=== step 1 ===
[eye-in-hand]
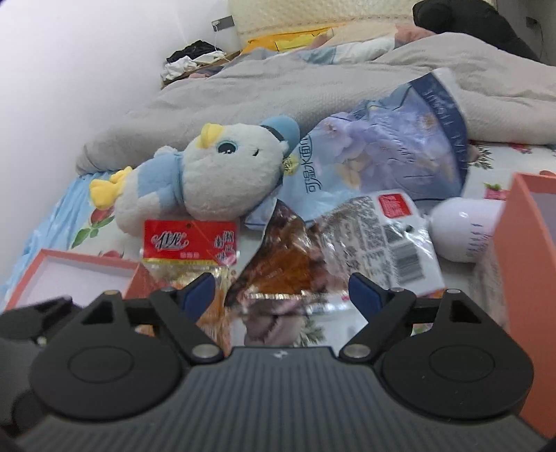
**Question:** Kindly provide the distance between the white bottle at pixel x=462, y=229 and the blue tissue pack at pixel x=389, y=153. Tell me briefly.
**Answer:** Best guess: 102mm.

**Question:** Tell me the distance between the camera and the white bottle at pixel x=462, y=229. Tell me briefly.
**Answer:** I'd say 177mm.

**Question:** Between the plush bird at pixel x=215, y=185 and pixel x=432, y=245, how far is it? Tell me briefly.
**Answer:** Looks like 213mm.

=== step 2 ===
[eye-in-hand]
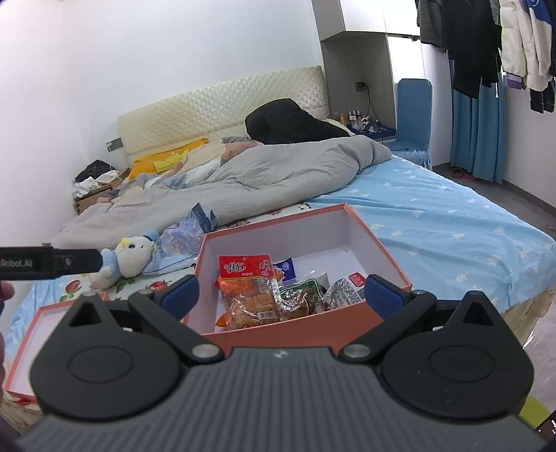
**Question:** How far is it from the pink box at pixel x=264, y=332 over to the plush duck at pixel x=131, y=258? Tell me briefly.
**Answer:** Best guess: 499mm.

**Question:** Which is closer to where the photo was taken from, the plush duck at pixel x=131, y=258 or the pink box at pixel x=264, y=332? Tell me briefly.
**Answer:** The pink box is closest.

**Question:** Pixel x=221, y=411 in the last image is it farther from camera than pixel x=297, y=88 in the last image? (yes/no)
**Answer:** no

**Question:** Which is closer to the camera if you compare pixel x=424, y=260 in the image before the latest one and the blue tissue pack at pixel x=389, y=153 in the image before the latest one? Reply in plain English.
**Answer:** Looks like pixel x=424, y=260 in the image before the latest one.

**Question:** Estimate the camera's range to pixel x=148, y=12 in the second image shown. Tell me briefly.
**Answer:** Somewhere near 1489mm.

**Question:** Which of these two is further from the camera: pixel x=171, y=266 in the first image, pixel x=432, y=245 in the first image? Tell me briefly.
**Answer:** That would be pixel x=171, y=266 in the first image.

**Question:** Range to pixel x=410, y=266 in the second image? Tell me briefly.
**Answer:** Estimated at 496mm.

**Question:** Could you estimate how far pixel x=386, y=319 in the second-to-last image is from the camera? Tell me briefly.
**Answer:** Roughly 69mm from the viewpoint.

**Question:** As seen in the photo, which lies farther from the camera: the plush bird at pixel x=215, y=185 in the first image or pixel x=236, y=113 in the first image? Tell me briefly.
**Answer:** Probably pixel x=236, y=113 in the first image.

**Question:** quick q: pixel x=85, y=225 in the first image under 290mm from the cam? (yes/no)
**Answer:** no

